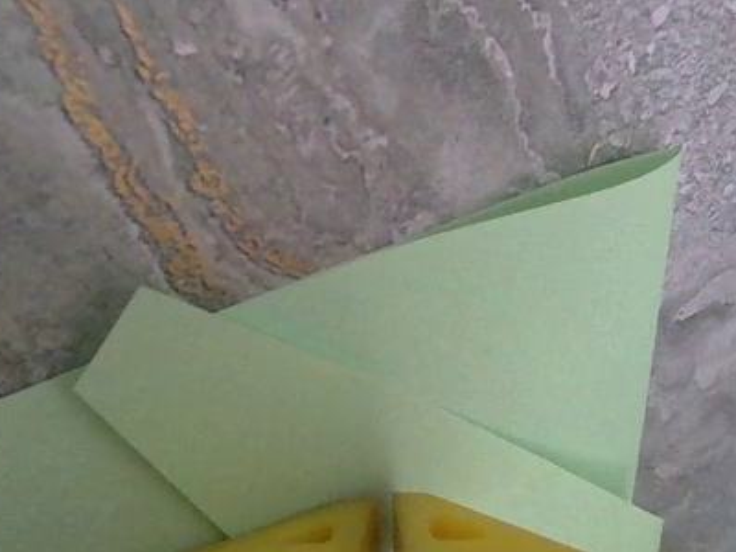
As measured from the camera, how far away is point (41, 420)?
0.06 m

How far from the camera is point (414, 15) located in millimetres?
72

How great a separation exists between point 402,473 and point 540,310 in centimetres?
2.9

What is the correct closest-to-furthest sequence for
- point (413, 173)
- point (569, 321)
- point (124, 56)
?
point (124, 56) < point (413, 173) < point (569, 321)

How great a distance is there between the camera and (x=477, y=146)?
83mm

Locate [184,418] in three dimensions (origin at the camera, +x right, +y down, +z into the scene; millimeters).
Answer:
(-17, 13, 69)

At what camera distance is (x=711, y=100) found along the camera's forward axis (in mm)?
113

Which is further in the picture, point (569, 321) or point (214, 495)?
point (569, 321)

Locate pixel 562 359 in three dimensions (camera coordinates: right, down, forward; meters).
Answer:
(0.028, 0.012, 0.106)

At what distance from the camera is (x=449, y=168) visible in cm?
8.2

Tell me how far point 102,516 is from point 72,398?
0.042 feet

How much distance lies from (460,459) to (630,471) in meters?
0.05

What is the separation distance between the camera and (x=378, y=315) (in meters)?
0.08

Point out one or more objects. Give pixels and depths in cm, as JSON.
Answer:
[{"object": "paper", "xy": [503, 319], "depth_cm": 9.5}]

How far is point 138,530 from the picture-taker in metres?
0.07

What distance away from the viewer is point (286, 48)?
6.4 cm

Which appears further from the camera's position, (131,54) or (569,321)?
(569,321)

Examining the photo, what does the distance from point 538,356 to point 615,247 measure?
20mm
